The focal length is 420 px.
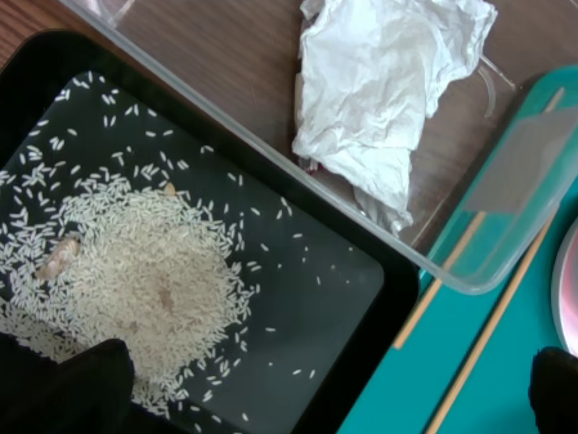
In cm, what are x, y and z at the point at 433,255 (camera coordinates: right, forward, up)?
(10.1, 28.2, -2.7)

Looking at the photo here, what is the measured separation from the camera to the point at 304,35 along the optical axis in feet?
0.775

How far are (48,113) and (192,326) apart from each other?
0.161m

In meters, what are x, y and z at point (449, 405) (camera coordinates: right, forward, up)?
(0.120, 0.298, -0.140)

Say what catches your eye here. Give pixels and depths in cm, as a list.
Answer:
- black tray [332, 280]: 29.1 cm
- crumpled tissue [377, 74]: 24.1 cm
- rice [153, 267]: 28.0 cm

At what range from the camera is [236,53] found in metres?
0.289

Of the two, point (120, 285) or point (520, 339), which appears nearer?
point (120, 285)

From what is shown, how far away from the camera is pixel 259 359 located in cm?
28.8

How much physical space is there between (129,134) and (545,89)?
0.946ft

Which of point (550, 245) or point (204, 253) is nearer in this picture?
point (204, 253)

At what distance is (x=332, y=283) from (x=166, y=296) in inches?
4.33

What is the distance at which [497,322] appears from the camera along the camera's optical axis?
30.2 cm

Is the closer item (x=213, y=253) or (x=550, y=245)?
(x=213, y=253)

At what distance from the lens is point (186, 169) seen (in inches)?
11.13

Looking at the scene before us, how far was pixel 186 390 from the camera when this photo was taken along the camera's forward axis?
284 mm

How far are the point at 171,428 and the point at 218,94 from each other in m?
0.224

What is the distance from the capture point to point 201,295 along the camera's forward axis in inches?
11.13

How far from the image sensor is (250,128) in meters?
0.289
